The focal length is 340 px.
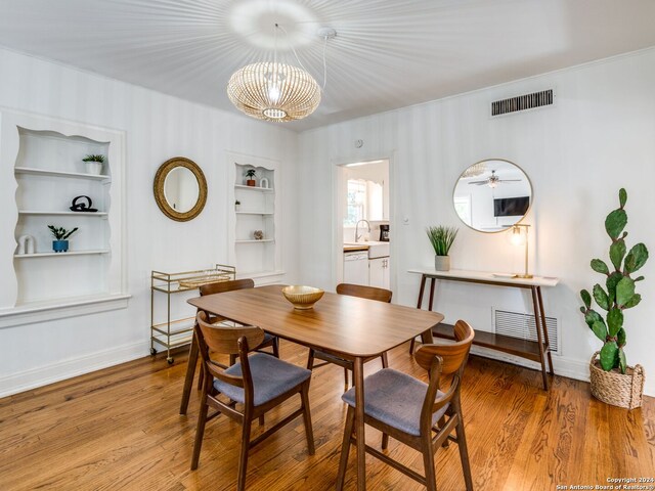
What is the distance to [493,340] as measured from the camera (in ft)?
9.74

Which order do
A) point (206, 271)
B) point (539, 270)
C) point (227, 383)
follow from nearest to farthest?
point (227, 383) → point (539, 270) → point (206, 271)

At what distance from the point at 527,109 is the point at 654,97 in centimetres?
81

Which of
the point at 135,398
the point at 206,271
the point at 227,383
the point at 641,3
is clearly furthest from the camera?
the point at 206,271

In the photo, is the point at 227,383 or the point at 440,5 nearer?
the point at 227,383

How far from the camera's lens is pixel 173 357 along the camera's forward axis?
3250mm

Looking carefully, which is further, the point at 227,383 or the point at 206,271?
the point at 206,271

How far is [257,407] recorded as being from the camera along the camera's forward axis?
5.19 feet

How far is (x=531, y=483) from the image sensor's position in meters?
1.68

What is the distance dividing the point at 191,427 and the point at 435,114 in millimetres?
3448

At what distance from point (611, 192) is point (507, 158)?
2.72ft

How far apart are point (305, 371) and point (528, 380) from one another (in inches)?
81.4

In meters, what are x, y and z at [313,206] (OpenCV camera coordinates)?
(-0.18, -0.53, 4.56)

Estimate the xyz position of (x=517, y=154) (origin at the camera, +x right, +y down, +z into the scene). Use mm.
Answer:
(1701, -811, 3059)

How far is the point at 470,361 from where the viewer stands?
3.23 meters

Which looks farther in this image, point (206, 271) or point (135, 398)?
point (206, 271)

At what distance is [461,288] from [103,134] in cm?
360

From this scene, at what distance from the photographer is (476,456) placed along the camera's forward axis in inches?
73.7

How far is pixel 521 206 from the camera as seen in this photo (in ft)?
9.93

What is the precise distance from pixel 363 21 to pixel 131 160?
2.37 meters

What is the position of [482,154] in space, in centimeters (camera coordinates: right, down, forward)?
(147, -86, 324)

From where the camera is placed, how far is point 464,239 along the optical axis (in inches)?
132

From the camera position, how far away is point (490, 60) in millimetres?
2668
